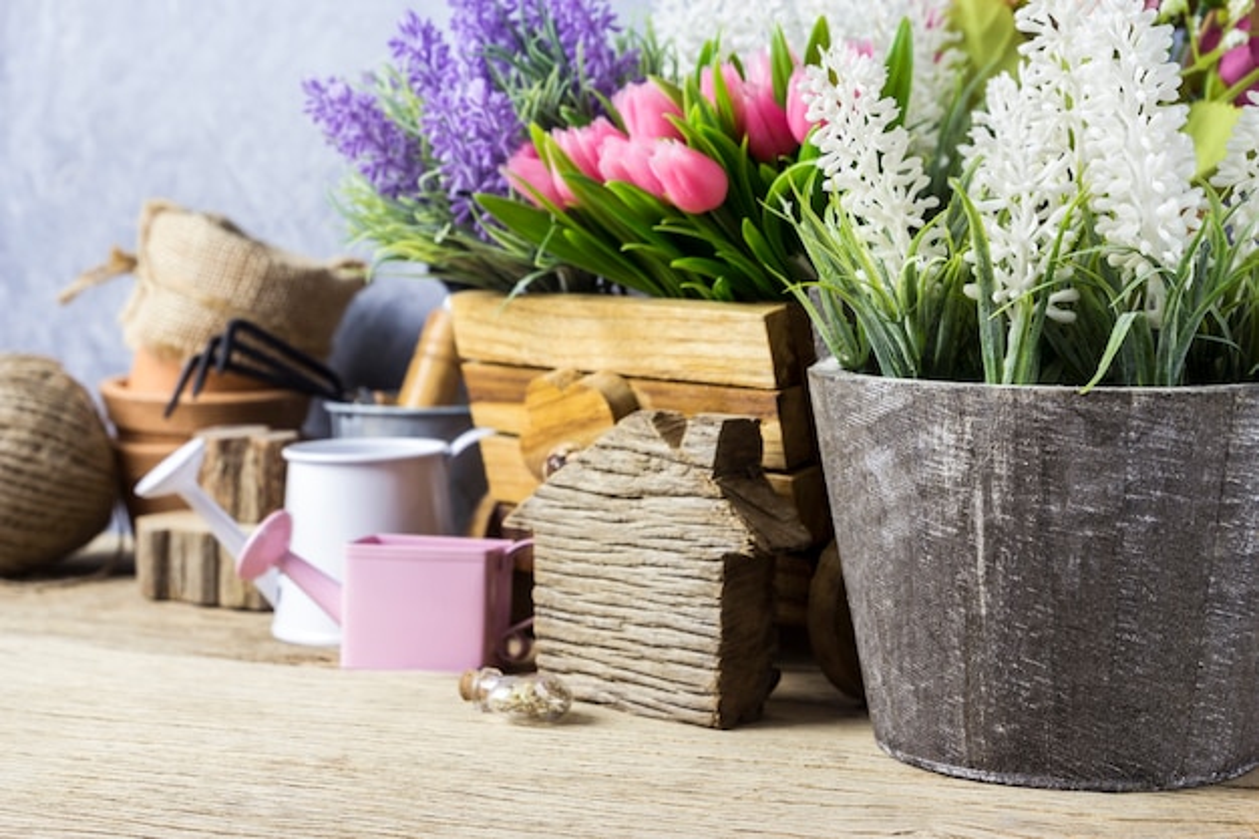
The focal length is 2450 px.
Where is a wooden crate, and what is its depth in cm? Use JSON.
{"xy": [652, 369], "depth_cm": 70.1}
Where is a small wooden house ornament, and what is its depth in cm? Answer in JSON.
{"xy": [662, 568], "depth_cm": 65.1}
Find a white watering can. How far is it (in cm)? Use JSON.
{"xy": [328, 510], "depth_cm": 75.2}
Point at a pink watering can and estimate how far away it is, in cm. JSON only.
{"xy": [405, 596], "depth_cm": 70.4}
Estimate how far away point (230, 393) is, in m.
0.89
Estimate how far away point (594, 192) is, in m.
0.69
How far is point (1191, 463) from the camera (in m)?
0.57
